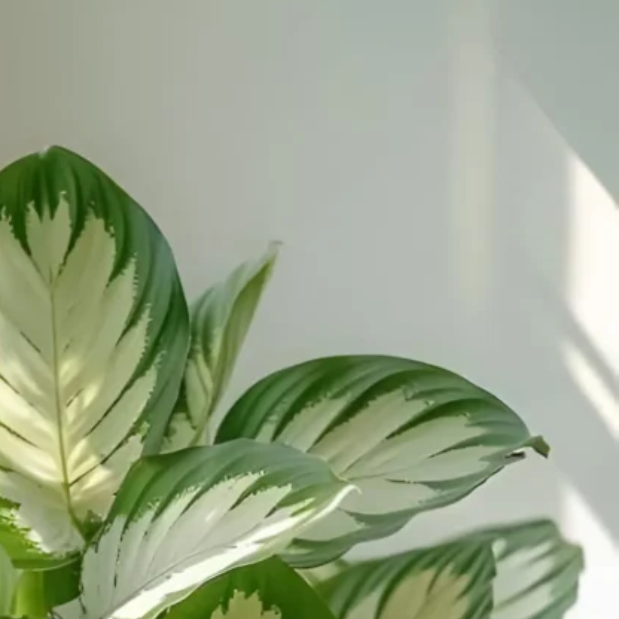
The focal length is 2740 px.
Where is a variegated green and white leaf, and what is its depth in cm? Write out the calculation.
Pixel: (45, 351)
Edges: (18, 560), (75, 154)
Apparent size = √((75 - 18)² + (560 - 154)²) = 410 px
Physical size ≈ 19.9 cm
Depth = focal length · physical size / apparent size = 2740 · 19.9 / 410 = 133.0 cm
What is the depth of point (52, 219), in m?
1.316
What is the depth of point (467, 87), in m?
1.689
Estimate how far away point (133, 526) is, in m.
1.319
